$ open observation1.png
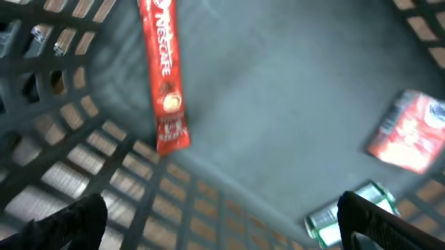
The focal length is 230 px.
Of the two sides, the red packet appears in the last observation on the right.
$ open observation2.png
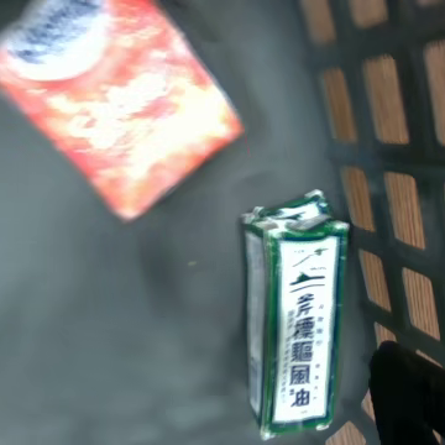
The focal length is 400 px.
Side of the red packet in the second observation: left.
